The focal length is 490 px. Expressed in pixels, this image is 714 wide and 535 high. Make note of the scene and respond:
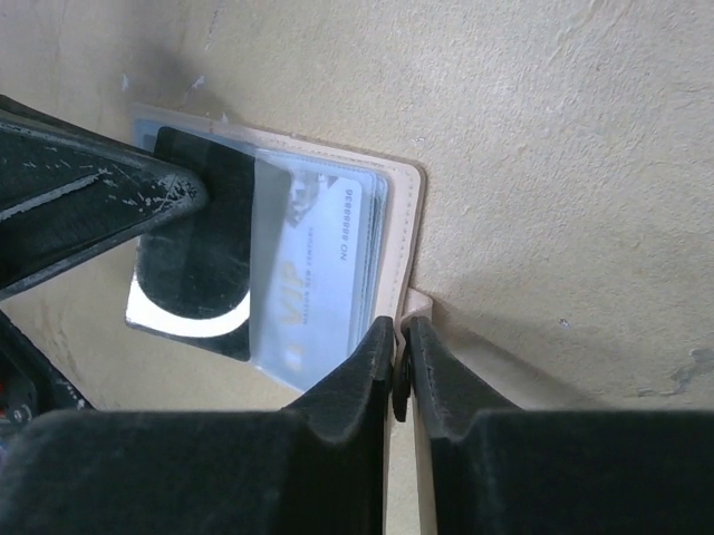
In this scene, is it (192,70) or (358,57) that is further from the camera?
(192,70)

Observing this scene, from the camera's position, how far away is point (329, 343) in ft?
0.615

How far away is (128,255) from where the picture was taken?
274 millimetres

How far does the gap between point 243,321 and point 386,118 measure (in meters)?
0.108

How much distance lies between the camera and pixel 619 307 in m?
0.125

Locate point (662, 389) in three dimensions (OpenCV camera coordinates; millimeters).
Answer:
(83, 33, 122)

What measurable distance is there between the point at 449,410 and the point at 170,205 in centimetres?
14.4

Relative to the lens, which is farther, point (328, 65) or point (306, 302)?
point (306, 302)

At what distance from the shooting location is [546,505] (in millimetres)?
29

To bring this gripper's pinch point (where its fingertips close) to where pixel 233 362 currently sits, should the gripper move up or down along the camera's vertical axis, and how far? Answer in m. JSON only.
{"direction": "down", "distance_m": 0.028}

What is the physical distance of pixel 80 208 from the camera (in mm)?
178

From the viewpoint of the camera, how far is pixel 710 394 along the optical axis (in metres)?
0.115

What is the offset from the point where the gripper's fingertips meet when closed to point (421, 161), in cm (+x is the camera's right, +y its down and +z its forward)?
(0.7, -5.1, 0.4)

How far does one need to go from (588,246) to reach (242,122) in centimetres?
13.9

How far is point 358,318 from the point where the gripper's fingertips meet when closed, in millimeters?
30

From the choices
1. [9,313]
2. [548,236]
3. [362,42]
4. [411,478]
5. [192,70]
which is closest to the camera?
[548,236]

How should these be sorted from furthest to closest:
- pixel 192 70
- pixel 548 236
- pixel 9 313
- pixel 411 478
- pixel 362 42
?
1. pixel 9 313
2. pixel 192 70
3. pixel 411 478
4. pixel 362 42
5. pixel 548 236

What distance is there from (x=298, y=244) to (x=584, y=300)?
10.3cm

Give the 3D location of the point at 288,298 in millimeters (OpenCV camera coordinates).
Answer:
(-27, 12, 195)

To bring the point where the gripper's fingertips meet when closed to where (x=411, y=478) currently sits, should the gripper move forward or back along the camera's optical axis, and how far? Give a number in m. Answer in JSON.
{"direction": "forward", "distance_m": 0.036}

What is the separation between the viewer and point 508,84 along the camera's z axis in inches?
5.16

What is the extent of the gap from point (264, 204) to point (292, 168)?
0.065 feet

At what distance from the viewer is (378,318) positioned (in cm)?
14.2

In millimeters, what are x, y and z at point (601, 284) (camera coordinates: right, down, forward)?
(67, 5, 127)

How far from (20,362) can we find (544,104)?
1.372 feet

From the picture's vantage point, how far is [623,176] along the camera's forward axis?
0.118m

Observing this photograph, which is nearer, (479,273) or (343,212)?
(479,273)
